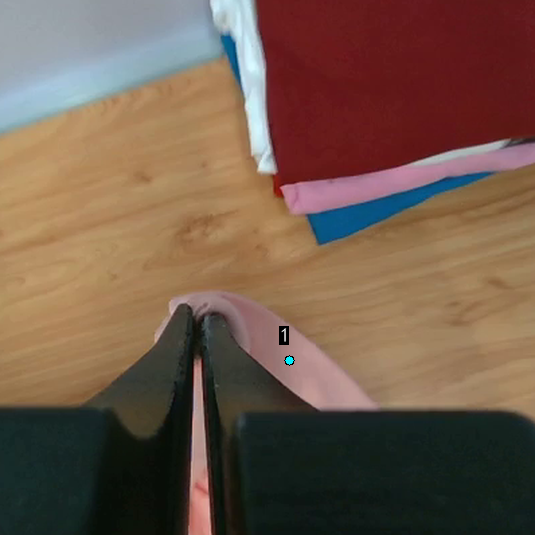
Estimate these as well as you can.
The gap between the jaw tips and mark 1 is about 288 mm.
